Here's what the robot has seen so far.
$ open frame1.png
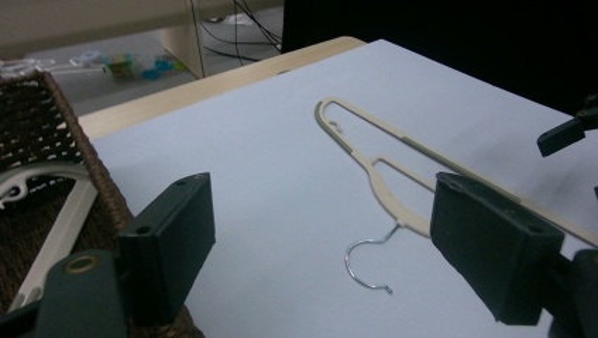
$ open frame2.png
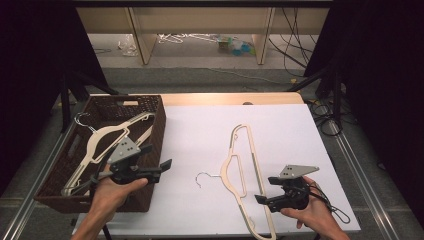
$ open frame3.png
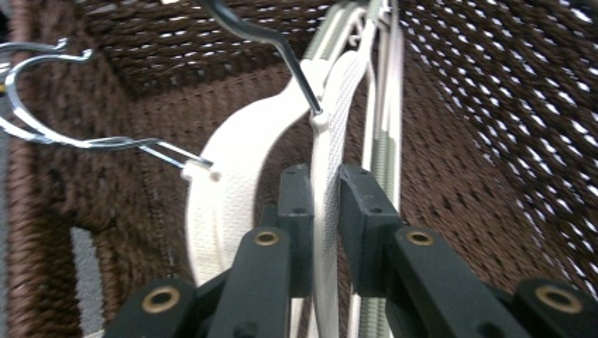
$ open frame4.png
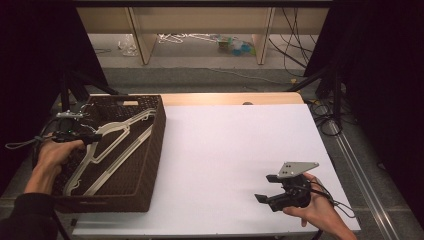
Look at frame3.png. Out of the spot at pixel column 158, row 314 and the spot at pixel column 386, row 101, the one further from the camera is the spot at pixel column 386, row 101.
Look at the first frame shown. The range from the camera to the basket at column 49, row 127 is 28.5 cm.
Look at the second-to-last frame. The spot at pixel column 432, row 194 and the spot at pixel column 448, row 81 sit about 10.1 cm from each other.
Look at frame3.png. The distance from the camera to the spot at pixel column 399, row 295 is 7.0 cm.
